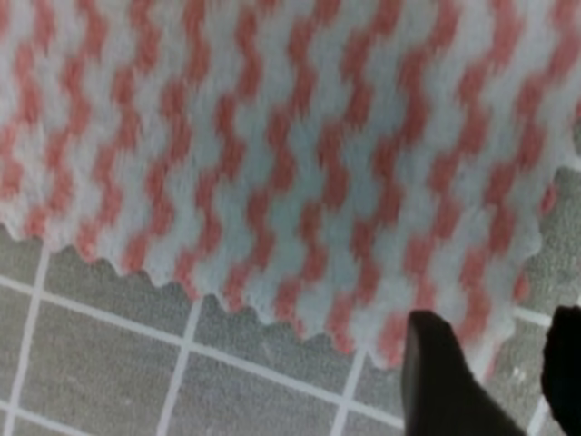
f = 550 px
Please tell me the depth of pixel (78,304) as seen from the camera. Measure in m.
0.18 m.
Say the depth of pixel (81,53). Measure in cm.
16 cm.
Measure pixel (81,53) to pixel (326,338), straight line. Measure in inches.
4 in.
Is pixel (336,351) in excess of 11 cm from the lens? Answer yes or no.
Yes.
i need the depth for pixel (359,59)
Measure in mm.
151 mm.
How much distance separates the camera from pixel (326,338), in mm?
168 mm.
